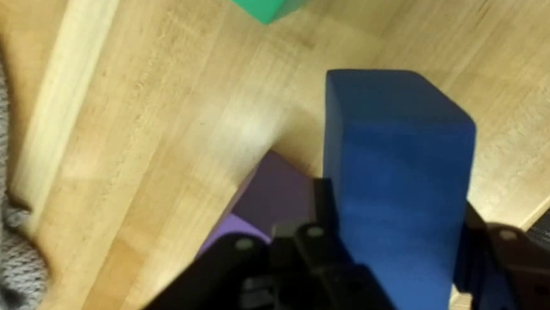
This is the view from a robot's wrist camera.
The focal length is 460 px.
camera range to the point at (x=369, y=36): 23.8 centimetres
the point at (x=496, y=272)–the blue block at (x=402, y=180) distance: 3.4 centimetres
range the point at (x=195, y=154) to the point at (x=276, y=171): 5.9 centimetres
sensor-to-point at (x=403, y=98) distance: 14.7 centimetres
